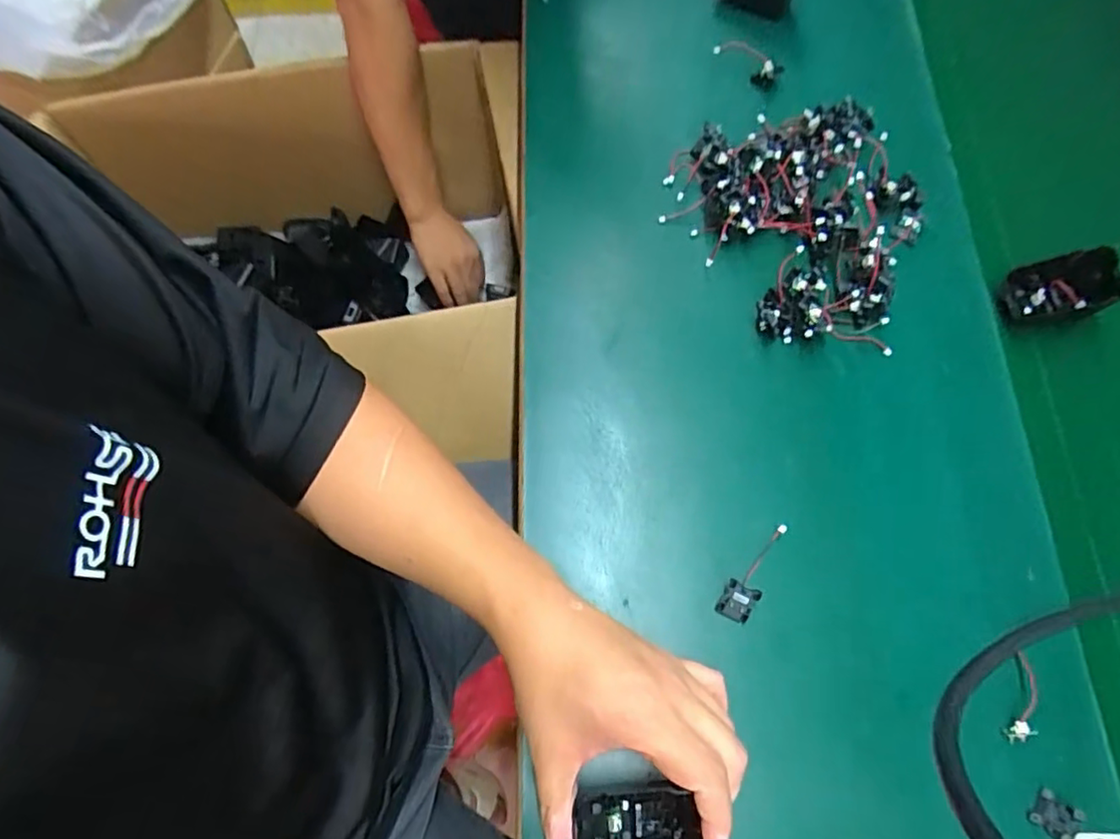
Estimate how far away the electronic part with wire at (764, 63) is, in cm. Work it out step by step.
Edges: (718, 43), (777, 85)
Physical span ~ 6.1 cm
Span in pixels = sqrt((777 - 718)**2 + (85 - 43)**2) = 72 px
Focal length ~ 610 px
Depth = focal length * physical span / span in pixels = 610 * 6.1 / 72 = 51.7 cm
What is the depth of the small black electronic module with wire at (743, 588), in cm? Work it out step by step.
Edges: (782, 523), (727, 620)
Physical span ~ 7.2 cm
Span in pixels = sqrt((782 - 727)**2 + (620 - 523)**2) = 112 px
Depth = focal length * physical span / span in pixels = 610 * 7.2 / 112 = 39.2 cm
